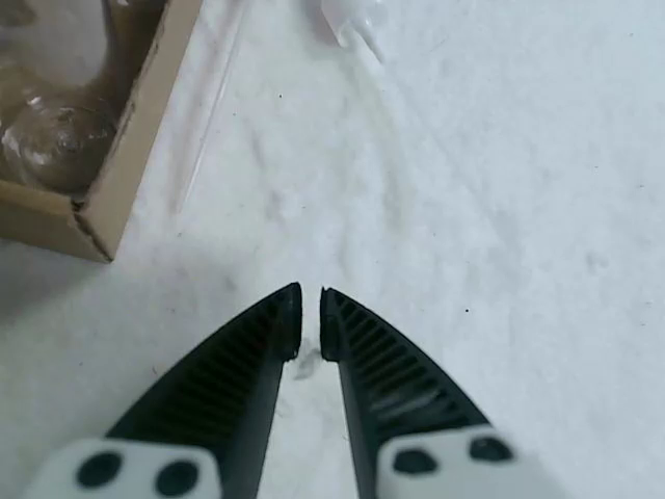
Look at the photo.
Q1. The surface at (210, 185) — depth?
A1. 197 mm from the camera.

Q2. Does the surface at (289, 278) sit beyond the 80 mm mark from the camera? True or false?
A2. true

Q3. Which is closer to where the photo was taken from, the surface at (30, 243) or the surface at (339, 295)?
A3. Should be the surface at (339, 295).

